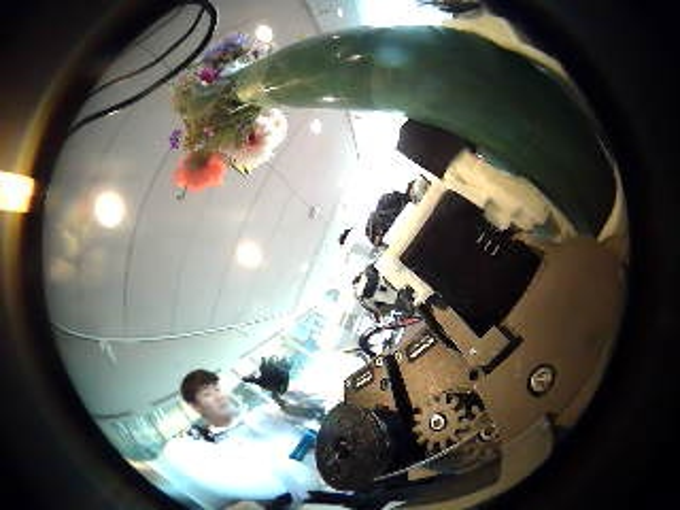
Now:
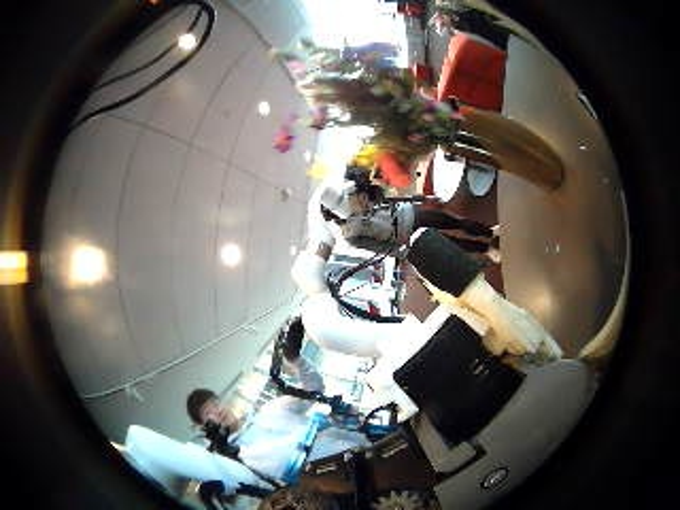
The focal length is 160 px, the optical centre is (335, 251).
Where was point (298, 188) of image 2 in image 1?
[325, 208]
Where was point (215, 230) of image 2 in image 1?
[241, 227]
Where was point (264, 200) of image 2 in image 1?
[293, 212]
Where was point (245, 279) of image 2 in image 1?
[254, 281]
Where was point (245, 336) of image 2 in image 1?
[234, 336]
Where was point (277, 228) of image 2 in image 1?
[296, 241]
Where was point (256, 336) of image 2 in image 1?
[244, 340]
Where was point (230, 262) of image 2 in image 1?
[245, 261]
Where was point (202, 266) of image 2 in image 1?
[219, 256]
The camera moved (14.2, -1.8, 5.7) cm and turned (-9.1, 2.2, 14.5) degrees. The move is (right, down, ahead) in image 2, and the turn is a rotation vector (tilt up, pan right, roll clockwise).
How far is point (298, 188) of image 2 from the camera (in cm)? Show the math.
Match in image 1: (325, 208)
Lens distortion: small
Corrected for the turn = (325, 208) rotated by (9.1, -2.2, -14.5) degrees = (304, 184)
Parallax in x = 304 - 298 = 6 px, too small to triangulate
Depth ≈ 326.0 cm
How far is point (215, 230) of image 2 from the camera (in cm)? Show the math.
Match in image 1: (241, 227)
Lens distortion: too large to triangulate
Depth ≈ 162.2 cm
